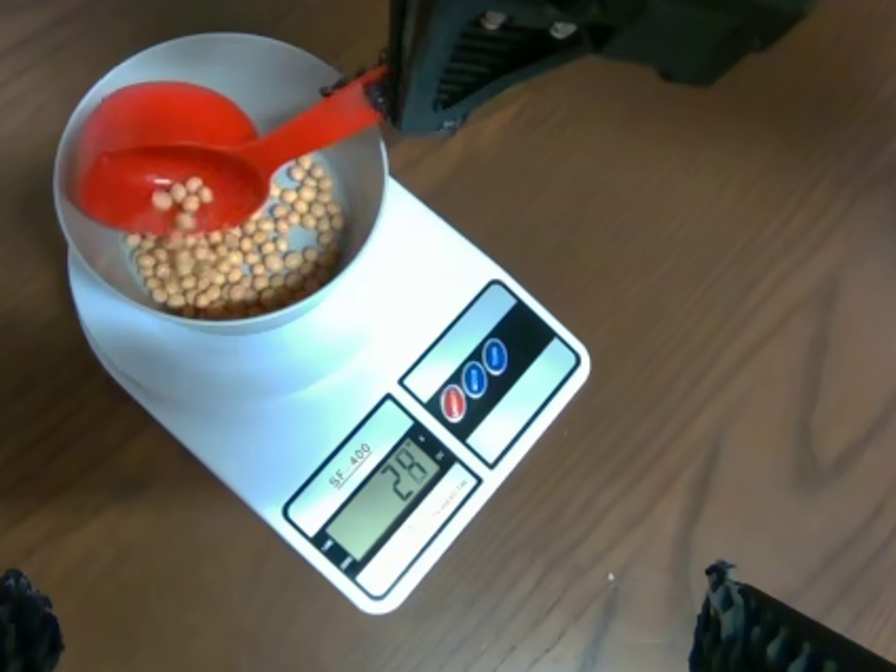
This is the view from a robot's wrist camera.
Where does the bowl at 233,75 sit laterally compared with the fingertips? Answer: Roughly 5.6 cm left for the bowl at 233,75.
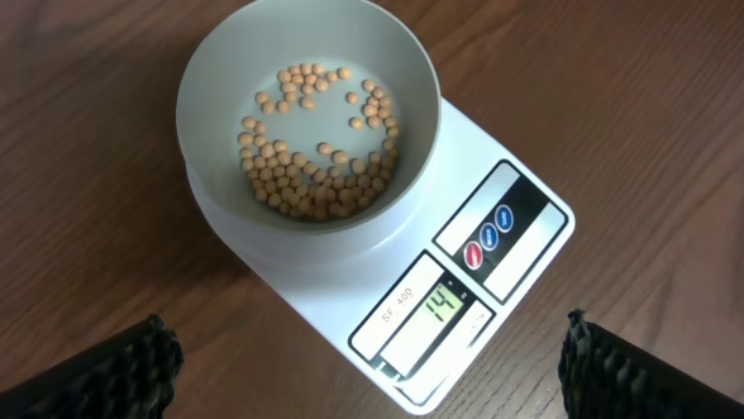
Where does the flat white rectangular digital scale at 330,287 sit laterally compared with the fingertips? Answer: Roughly 2.2 cm left for the flat white rectangular digital scale at 330,287.
